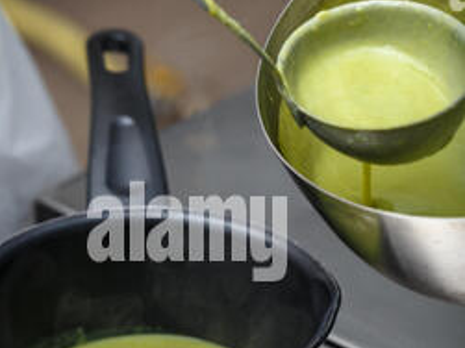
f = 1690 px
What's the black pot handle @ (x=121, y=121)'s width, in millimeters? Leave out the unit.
30
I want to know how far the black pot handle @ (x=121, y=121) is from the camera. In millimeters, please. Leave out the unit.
841
